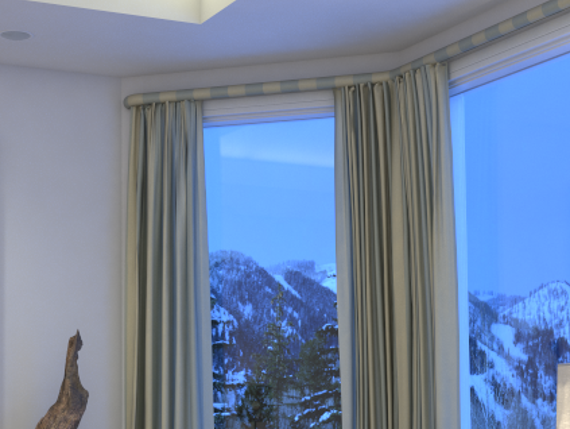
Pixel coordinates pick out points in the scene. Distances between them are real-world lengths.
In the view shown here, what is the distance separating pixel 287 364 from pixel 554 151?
4.76 feet

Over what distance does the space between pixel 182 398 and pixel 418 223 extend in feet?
3.96

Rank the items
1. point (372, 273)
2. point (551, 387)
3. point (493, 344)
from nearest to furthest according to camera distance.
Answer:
point (551, 387)
point (493, 344)
point (372, 273)

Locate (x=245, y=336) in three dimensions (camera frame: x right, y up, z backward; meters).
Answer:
(-0.16, -0.51, -5.01)

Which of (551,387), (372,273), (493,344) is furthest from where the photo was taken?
(372,273)

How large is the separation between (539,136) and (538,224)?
31 centimetres

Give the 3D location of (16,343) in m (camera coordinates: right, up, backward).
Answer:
(-1.11, -0.53, -4.85)

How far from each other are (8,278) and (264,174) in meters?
1.16

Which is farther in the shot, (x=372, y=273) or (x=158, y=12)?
(x=372, y=273)

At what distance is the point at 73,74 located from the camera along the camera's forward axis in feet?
16.8

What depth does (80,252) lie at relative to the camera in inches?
198

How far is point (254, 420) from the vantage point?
16.2ft

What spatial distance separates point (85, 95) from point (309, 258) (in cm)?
119

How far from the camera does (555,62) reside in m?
4.21

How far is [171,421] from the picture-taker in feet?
16.1

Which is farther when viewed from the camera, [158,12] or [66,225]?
[66,225]

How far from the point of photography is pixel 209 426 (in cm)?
490

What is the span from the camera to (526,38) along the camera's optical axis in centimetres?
422

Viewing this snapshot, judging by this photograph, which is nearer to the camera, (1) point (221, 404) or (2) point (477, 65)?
(2) point (477, 65)

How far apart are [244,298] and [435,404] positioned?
3.32ft

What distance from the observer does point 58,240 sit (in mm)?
4995

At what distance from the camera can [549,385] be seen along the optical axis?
4115 mm

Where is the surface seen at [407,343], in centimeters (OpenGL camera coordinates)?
(48, -50, -464)
